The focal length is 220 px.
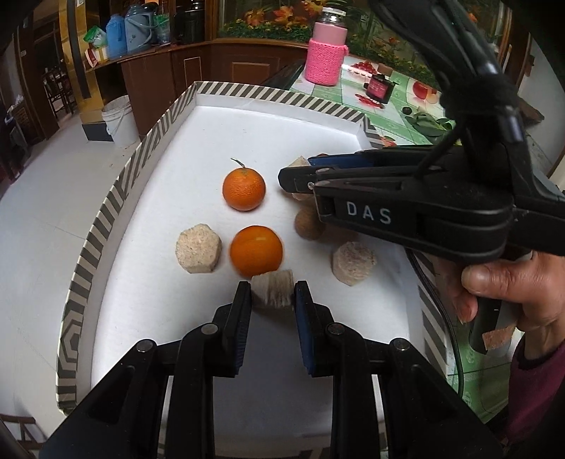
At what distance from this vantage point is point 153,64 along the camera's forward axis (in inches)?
33.66

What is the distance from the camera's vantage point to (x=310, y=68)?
1.181ft

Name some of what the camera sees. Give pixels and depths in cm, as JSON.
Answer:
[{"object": "brown fruit", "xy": [308, 226], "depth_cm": 14.6}, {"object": "white tray", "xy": [159, 131], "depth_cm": 15.7}, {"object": "orange", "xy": [256, 251], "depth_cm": 12.0}, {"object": "beige block", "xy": [274, 290], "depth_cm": 11.0}, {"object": "white bucket", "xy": [118, 120], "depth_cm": 116.7}]

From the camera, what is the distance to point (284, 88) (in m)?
0.324

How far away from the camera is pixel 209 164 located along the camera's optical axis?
7.19 inches

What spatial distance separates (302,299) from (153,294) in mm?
91

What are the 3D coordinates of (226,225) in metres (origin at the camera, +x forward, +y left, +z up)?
(0.154, 0.033, 0.004)

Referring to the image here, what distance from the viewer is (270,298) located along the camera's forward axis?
0.359 ft

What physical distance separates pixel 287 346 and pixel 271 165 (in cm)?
15.2

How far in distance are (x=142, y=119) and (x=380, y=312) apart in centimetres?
170.9

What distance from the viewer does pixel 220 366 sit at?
0.065 metres

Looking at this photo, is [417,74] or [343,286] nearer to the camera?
[343,286]

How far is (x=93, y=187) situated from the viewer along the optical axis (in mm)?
1111

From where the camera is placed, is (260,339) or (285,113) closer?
(260,339)

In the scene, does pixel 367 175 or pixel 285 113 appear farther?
pixel 285 113

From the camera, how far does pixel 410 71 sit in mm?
831

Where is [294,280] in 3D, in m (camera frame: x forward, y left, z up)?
(0.140, -0.014, -0.032)
